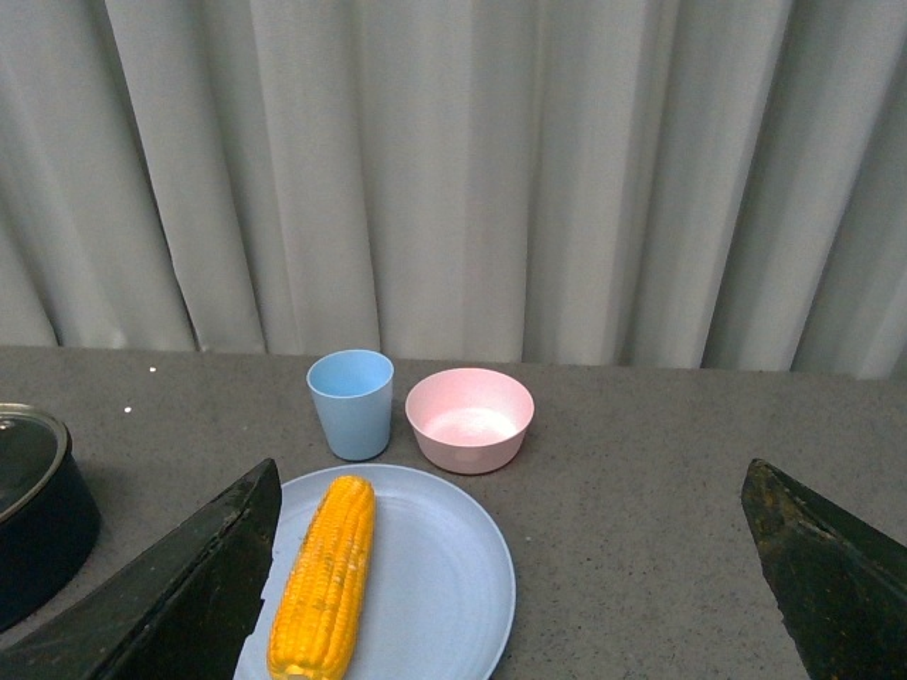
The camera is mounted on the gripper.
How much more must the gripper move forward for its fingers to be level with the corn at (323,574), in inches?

about 6.4 inches

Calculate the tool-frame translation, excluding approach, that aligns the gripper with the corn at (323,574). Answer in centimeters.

left by 9.2 centimeters, then down by 23.8 centimeters

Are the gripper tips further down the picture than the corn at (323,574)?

no

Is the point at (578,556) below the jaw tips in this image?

yes

